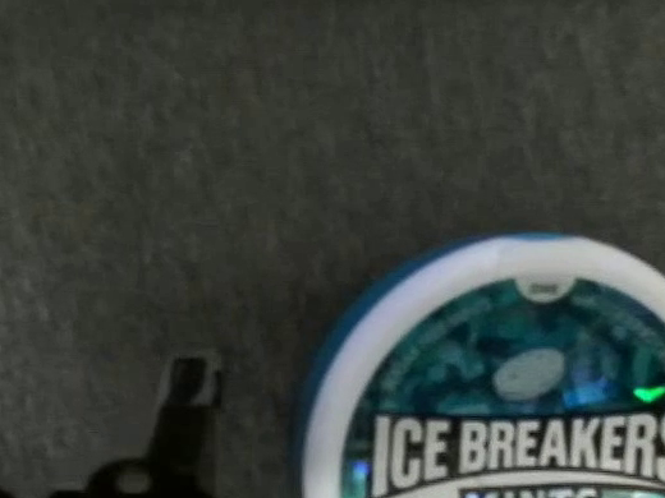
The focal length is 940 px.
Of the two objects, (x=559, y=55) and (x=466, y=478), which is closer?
(x=466, y=478)

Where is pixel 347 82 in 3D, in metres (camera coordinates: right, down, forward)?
(0.003, -0.031, 0.175)

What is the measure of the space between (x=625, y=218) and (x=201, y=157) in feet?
0.276

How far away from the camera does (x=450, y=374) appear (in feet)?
0.516

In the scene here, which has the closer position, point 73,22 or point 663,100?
point 73,22

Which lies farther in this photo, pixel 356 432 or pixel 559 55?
pixel 559 55

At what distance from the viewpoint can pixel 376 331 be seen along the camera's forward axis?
0.153 m

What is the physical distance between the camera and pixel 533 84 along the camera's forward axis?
0.594ft

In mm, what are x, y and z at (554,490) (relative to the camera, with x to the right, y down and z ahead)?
(38, 42, 162)

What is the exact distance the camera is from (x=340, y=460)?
154 millimetres

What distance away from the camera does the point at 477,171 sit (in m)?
0.181

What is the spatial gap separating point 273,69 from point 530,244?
5.6cm

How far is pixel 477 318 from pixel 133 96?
0.236ft

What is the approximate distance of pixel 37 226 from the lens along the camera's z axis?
0.167m

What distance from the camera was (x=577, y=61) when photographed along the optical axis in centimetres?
18.2

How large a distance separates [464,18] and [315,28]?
28 mm

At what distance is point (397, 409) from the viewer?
15.6 centimetres

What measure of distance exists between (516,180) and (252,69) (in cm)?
5.5

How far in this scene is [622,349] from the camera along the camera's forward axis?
0.535ft

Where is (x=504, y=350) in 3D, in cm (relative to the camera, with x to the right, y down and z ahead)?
(2.9, 1.7, 15.9)

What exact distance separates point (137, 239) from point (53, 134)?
2.4 cm
